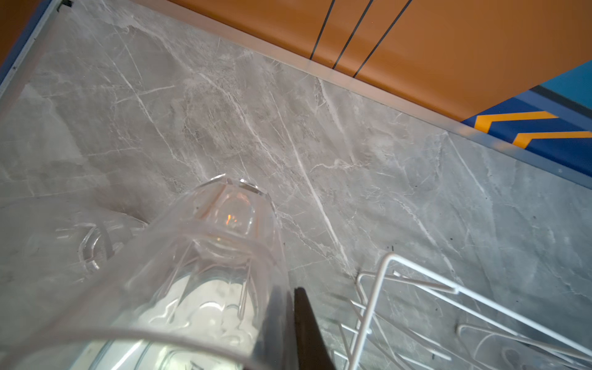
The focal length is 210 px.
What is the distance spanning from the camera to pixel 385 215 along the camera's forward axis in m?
0.275

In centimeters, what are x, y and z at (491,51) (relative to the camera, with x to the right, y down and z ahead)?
(23.5, -14.1, 23.9)

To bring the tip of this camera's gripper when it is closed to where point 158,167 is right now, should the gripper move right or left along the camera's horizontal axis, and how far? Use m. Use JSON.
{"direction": "left", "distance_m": 0.144}

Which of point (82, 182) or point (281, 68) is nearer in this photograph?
point (82, 182)

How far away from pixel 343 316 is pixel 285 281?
0.081m

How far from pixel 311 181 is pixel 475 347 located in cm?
29.4

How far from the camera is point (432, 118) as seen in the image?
0.330 m

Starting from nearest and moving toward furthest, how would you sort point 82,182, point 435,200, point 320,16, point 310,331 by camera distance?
point 310,331 < point 82,182 < point 320,16 < point 435,200

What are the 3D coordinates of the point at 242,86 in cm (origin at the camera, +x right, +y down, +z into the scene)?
(-5.9, -11.4, 26.6)

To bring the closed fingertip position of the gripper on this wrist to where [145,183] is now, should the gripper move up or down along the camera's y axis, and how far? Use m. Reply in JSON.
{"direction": "up", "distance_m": 0.048}

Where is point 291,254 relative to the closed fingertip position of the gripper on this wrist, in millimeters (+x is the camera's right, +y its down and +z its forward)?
(4, 30, 149)

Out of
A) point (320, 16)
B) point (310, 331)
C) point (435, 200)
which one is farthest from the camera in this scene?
point (435, 200)

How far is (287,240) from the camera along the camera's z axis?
0.802ft

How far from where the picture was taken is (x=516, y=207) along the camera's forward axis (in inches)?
12.62

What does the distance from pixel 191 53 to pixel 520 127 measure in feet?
1.662

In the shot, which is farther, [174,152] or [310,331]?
[174,152]

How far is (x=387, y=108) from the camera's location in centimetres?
30.4

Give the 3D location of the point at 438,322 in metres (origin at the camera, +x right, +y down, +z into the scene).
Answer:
(0.193, 0.169, 0.265)

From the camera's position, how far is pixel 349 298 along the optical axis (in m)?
0.248

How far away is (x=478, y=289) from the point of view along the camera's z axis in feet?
0.933

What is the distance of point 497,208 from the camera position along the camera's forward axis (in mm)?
313

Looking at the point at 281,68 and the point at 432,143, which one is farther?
the point at 432,143

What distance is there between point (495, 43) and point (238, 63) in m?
0.301

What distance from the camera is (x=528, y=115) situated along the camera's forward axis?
1.005ft

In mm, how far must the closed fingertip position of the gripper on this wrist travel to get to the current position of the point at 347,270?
182

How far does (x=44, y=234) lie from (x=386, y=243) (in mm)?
373

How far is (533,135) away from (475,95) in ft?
0.482
